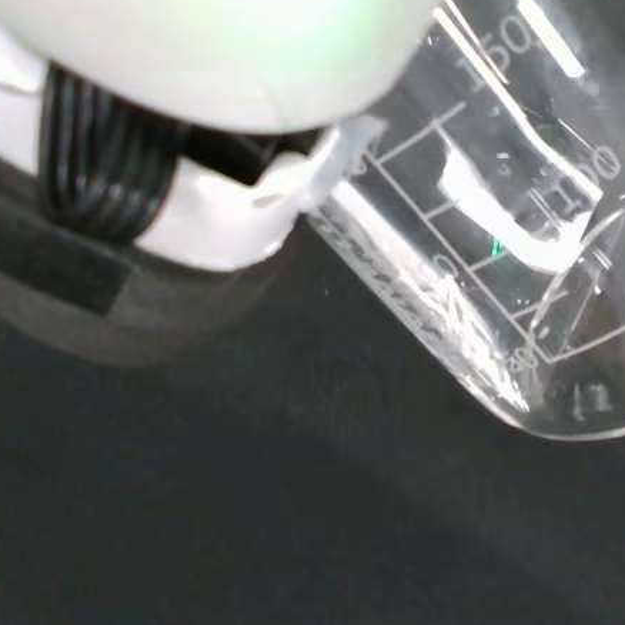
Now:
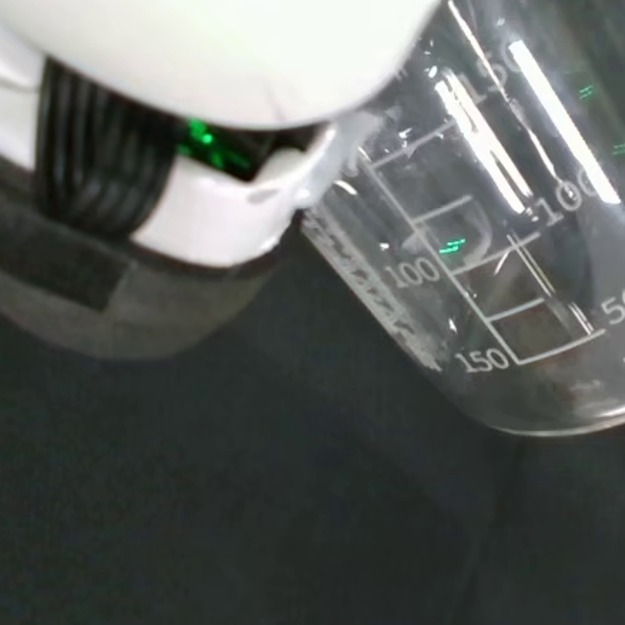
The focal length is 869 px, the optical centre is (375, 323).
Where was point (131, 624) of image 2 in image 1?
out of view
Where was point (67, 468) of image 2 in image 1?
[119, 588]
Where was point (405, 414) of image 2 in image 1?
[504, 511]
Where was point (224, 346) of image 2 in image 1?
[284, 445]
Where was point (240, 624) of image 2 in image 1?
out of view
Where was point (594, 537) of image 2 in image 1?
out of view
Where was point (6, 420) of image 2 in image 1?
[49, 537]
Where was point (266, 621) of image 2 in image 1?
out of view
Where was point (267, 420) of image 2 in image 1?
[341, 524]
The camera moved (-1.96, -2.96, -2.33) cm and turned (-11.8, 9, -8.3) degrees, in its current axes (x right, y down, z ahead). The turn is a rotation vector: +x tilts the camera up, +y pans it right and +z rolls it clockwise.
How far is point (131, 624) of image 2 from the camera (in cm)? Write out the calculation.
In image 1: out of view, so can't triangulate
Depth by eye ≈ 23.8 cm
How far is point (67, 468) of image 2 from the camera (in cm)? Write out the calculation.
In image 1: (119, 588)
Lens distortion: small
With the camera's turn undone = (119, 588) rotated by (11.8, -9, 8.3) degrees = (-49, 362)
Disparity in x = -49 - 67 = -116 px
Pixels from centre = -49 - 375 = -424 px
Depth = (focal length · move right - pixels from centre · move ahead) / disparity = (869 · (-1.96) - (-424) · (-2.33)) / (-116) = (-1703.24 - 987.92) / (-116) = -2691.16 / (-116) = 23.2 cm
